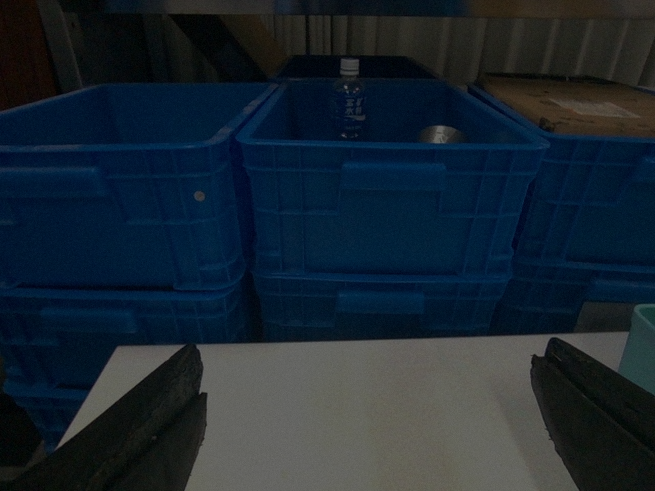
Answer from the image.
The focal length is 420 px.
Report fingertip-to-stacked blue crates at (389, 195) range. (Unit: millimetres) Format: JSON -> {"result_mm": 343}
